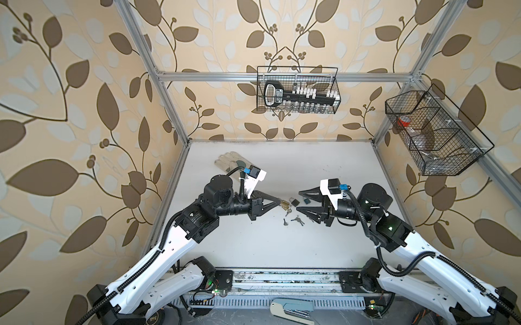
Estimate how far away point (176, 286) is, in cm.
55.2
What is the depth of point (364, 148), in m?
1.203
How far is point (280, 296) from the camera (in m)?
0.724
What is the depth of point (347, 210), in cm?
54.0
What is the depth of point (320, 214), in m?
0.533
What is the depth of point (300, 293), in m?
0.730
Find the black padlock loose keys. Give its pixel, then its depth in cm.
(298, 219), 90.7 cm
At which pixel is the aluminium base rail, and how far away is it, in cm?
(246, 282), 76.3 cm
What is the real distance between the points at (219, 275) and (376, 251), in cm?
57.5
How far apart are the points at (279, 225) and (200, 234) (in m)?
0.475
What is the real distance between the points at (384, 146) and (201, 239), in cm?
114.1
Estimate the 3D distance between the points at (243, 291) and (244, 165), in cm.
58.6
